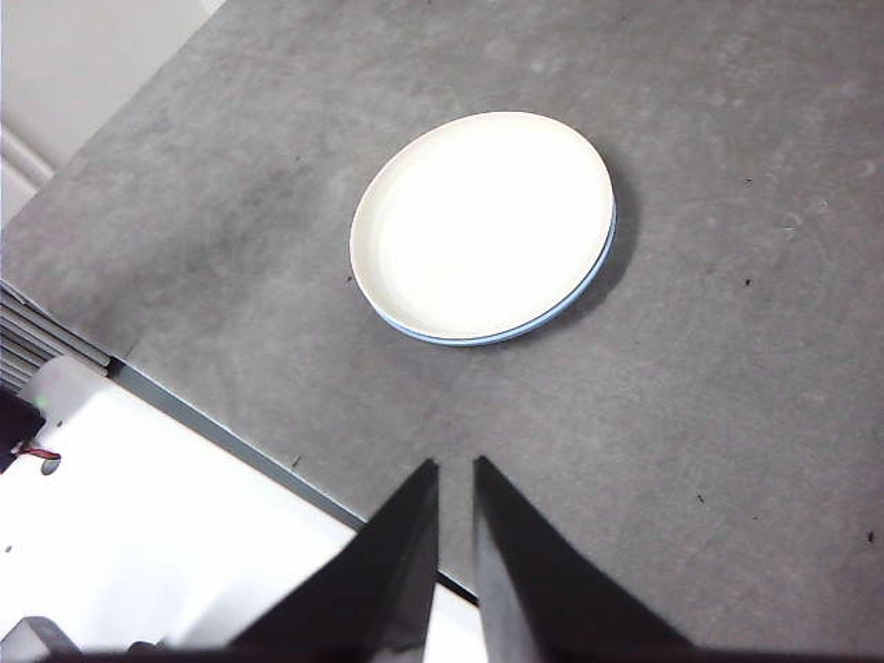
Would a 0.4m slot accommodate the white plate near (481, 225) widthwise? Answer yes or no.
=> Yes
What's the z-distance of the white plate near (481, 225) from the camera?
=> 0.489m
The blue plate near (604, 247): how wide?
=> 0.199m
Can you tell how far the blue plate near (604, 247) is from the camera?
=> 0.420m
